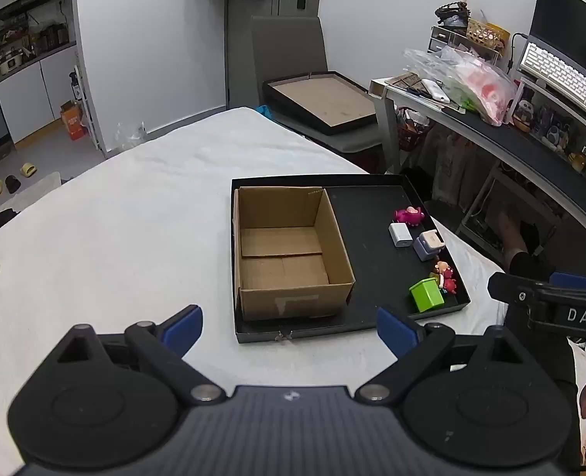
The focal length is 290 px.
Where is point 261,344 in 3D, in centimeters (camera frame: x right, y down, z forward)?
(-4.5, 15.2, 39.1)

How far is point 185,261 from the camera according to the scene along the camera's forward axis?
477 millimetres

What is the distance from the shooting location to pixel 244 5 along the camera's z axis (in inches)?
48.13

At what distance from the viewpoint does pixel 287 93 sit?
93.1cm

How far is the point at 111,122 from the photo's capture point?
1.306 m

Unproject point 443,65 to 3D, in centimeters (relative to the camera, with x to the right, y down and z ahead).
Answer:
(34.0, -39.0, 50.1)

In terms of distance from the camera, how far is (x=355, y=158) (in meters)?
0.838

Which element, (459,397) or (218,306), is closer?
(459,397)

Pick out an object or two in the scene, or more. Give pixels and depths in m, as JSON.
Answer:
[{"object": "shallow black tray", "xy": [325, 328], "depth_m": 0.385}, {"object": "open cardboard box", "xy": [290, 252], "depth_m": 0.491}, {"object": "white-covered tabletop", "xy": [139, 221], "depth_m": 0.535}]

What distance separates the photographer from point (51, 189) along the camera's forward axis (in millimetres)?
1220

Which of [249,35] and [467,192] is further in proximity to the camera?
[249,35]

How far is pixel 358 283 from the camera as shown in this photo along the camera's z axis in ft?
1.559

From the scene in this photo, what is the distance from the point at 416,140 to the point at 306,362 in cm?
73.4

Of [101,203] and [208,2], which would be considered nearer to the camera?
[101,203]

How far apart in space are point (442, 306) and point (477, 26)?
735 mm

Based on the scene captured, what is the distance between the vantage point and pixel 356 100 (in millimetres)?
1026

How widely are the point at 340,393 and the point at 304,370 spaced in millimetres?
344

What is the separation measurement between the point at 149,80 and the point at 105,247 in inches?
52.16
